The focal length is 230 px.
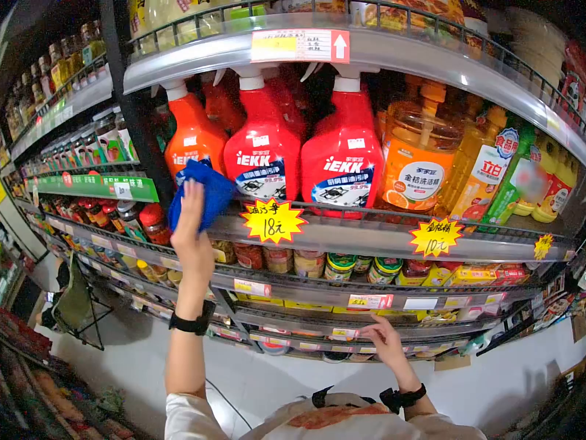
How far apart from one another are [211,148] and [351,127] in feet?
0.672

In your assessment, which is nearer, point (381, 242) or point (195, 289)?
point (195, 289)

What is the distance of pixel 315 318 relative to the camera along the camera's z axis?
692 mm

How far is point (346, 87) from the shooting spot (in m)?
0.236

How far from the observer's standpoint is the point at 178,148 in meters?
0.306

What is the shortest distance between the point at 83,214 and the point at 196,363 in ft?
2.265

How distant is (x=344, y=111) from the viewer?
0.842 ft

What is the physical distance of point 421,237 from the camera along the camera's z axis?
32.9 centimetres

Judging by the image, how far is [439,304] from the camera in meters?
0.474

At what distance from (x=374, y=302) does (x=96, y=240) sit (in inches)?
35.16

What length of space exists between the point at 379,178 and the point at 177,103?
0.320 metres

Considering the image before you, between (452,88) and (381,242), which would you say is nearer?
(452,88)

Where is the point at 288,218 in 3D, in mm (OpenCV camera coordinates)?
(-6, -3, 354)

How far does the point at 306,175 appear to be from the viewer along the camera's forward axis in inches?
12.61

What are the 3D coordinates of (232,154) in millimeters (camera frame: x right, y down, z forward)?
(-89, -96, 315)

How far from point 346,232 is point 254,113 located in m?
0.230

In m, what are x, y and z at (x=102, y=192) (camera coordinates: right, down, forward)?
(-0.420, -0.060, 0.364)

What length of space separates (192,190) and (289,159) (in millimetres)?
157

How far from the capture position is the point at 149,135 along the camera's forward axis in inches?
11.63

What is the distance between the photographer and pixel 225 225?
374 mm
